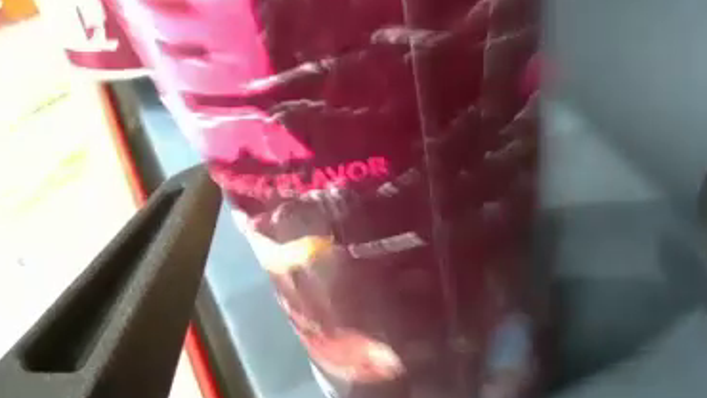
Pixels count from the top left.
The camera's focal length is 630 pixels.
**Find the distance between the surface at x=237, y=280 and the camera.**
21.5 cm.

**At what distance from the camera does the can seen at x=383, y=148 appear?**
9.2 cm.

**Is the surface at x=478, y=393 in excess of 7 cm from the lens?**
Yes.

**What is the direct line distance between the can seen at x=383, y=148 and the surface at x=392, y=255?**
2.4 cm.

